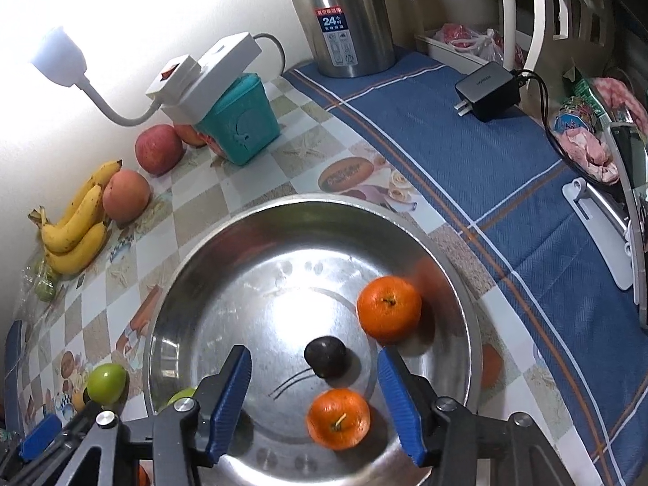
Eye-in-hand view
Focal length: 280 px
**Question:** Would a 0.012 metres slot accommodate the small dark wrinkled fruit at (327, 356) widthwise? Reply YES or NO.
**Answer:** NO

**Question:** Between the small dark wrinkled fruit at (327, 356) and the steel bowl, which is further from where the shot was taken?
**Answer:** The more distant is the steel bowl.

**Question:** How far is it from the steel bowl at (277, 278) over to the small dark wrinkled fruit at (327, 356) in meters?
**Answer:** Best guess: 0.080 metres.

**Question:** Guess how far the green apple at (106, 380) is from the lens. Give it in meters.
**Answer:** Roughly 0.199 metres from the viewpoint.

